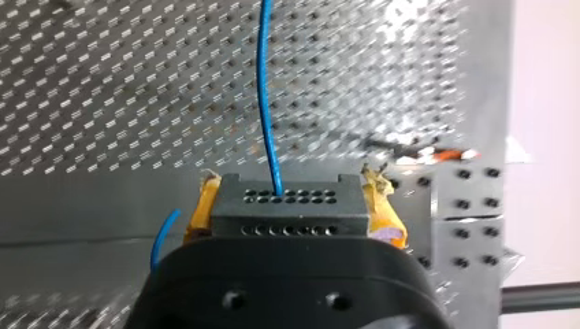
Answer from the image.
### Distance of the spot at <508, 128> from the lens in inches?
Looks like 16.9 inches.

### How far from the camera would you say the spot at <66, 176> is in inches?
That's 16.3 inches.

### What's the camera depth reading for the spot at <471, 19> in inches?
Maybe 16.3 inches.

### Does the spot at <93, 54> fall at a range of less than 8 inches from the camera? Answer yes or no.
no

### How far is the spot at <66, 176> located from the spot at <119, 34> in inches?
About 5.9 inches apart.

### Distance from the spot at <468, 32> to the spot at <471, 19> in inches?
Around 0.5 inches.

